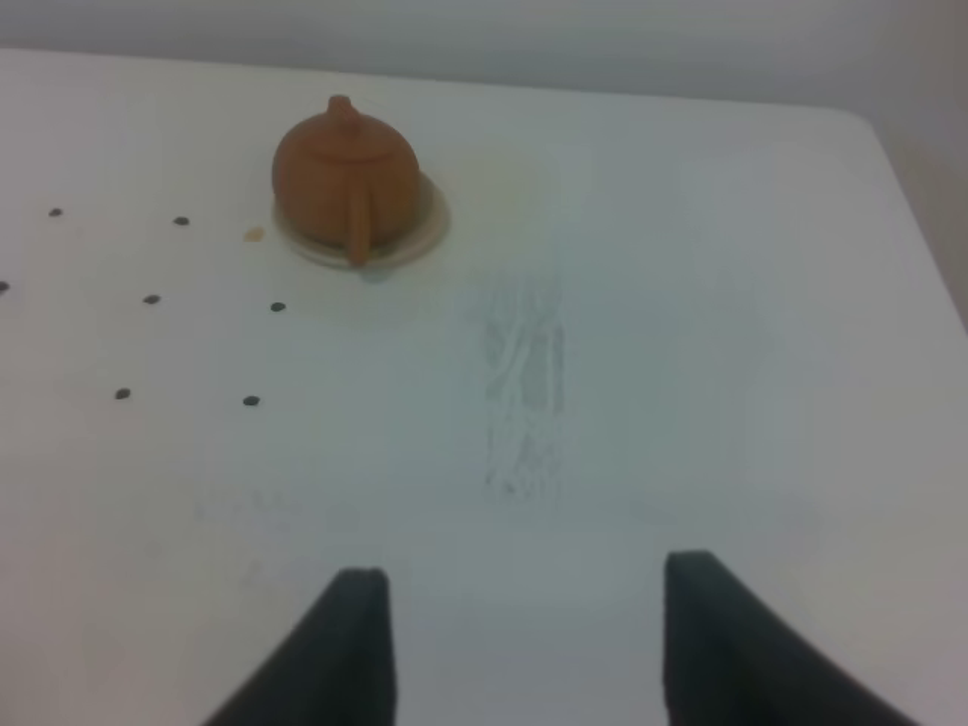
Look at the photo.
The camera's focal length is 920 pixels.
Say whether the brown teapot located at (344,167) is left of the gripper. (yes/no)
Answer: yes
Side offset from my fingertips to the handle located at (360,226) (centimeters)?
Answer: left 6.2 centimeters
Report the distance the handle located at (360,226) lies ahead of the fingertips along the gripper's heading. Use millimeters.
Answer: 422 millimeters
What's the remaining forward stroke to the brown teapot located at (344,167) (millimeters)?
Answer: 435 millimeters
